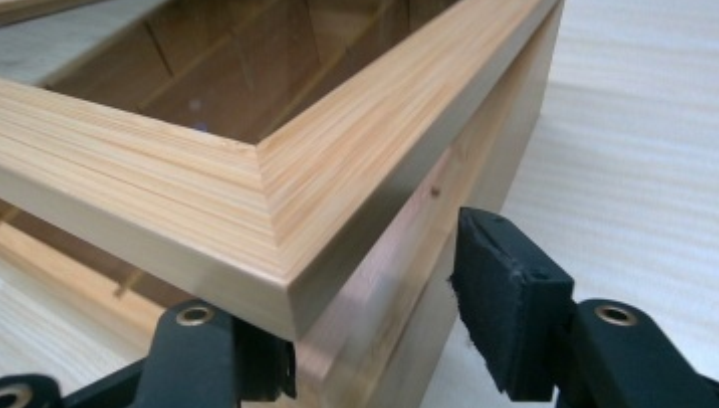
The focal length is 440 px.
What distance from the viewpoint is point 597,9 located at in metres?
0.346

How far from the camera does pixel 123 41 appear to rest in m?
0.245

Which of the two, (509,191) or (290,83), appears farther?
(290,83)

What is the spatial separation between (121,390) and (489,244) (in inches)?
2.63

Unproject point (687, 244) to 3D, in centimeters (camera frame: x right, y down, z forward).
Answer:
(14.7, 1.8, 19.9)

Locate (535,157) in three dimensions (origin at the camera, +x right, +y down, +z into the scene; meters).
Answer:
(0.097, -0.026, 0.246)

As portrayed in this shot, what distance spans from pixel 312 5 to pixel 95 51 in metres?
0.130

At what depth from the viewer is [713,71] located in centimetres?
27.9

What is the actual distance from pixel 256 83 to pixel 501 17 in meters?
0.147

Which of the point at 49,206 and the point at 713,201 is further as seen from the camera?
the point at 713,201

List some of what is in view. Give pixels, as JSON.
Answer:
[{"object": "wooden tea box", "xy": [440, 222]}]

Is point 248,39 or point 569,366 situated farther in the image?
point 248,39

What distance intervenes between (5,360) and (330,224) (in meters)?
0.221

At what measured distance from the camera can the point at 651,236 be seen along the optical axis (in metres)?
0.204

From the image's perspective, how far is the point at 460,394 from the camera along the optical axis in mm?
167

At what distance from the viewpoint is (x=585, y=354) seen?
64 millimetres

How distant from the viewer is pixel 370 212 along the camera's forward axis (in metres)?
0.077

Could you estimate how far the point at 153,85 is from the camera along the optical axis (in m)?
0.270
